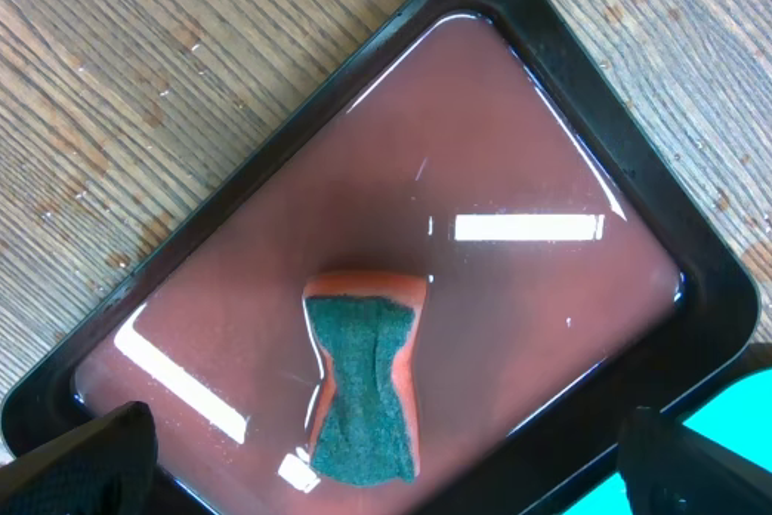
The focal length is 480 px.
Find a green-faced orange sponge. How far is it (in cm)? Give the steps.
Position in the image: (364, 378)
Opposite edges: (365, 273), (365, 487)
Span in the image = 487 - 273 = 214 px
Physical span ≈ 9.8 cm
Depth = focal length × physical span / span in the image = 480 × 9.8 / 214 = 22.0 cm
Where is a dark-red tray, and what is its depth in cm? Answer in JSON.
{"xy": [210, 273], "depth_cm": 21.8}
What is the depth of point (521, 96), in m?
0.202
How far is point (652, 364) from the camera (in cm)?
21.7
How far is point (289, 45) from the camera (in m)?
0.198
